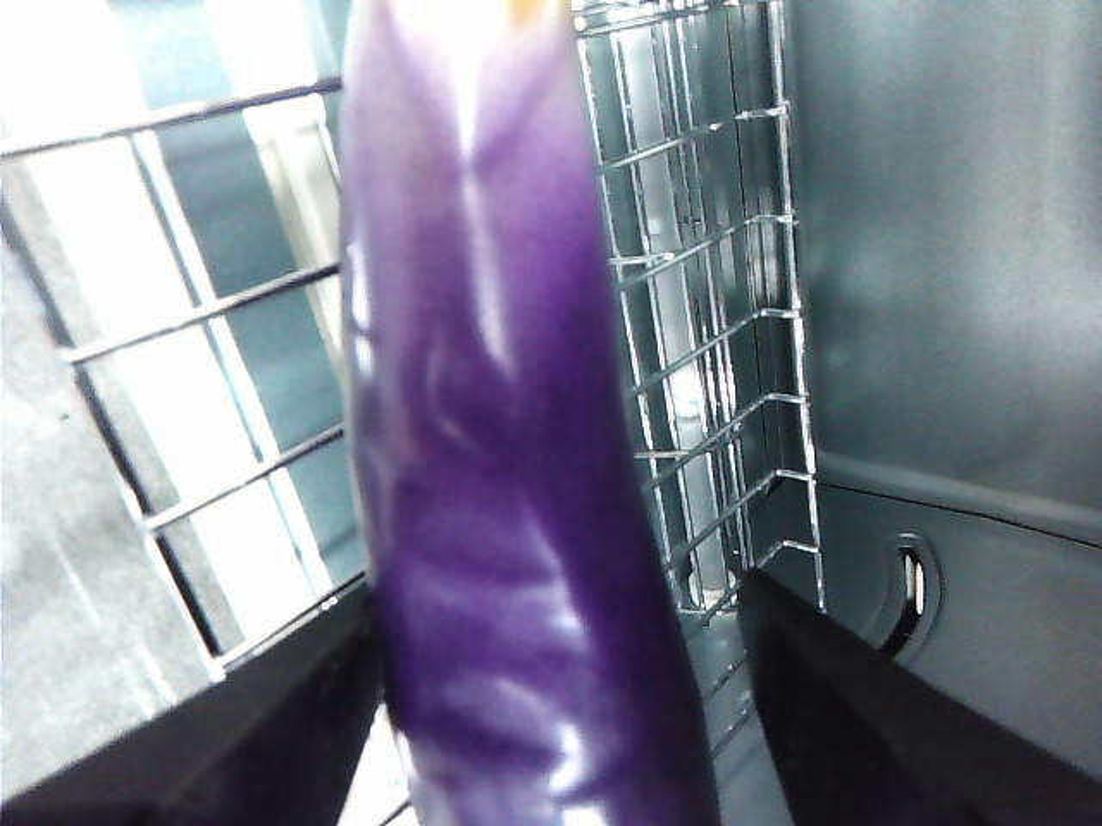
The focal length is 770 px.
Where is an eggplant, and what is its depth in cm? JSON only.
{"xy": [541, 689], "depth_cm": 9.5}
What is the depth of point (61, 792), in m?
0.068
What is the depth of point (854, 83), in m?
0.237
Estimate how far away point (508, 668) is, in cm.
9.6
